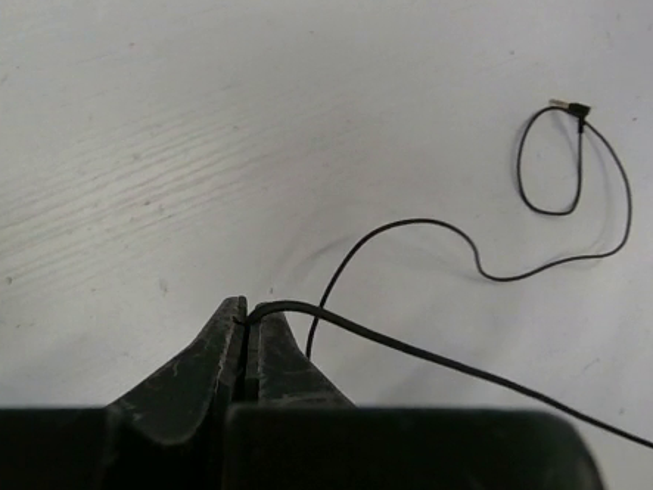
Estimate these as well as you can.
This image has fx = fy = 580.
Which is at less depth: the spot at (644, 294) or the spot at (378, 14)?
spot at (378, 14)
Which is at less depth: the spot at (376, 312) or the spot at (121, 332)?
spot at (121, 332)
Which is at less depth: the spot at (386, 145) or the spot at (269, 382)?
spot at (269, 382)
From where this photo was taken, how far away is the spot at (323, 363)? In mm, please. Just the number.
322
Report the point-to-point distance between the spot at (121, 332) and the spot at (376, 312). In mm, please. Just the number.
149
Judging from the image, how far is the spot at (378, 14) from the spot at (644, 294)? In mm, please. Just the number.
316
